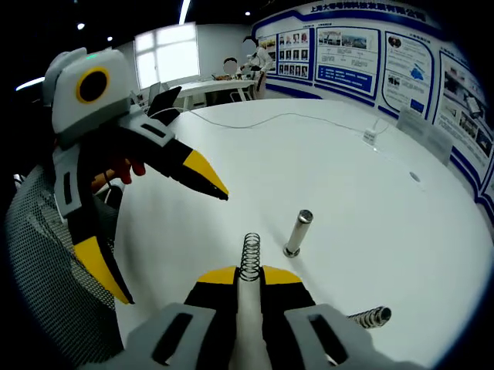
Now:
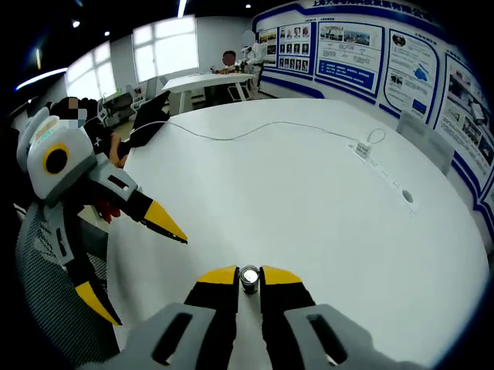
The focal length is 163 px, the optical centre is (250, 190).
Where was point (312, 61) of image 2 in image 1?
[312, 66]
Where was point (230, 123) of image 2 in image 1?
[242, 115]
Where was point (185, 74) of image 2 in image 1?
[187, 81]
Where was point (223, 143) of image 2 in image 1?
[239, 130]
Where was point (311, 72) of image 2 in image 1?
[310, 77]
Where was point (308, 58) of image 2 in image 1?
[307, 63]
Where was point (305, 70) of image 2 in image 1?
[304, 76]
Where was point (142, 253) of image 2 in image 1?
[158, 225]
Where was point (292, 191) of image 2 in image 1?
[313, 166]
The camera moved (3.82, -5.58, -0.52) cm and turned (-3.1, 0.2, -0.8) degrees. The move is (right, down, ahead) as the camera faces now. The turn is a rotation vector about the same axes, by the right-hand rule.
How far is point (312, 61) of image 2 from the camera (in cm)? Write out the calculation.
Match in image 1: (312, 66)
Lens distortion: too large to triangulate
Estimated depth ≈ 195.9 cm
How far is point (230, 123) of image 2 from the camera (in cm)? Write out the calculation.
Match in image 1: (242, 115)
Lens distortion: too large to triangulate
Estimated depth ≈ 46.2 cm
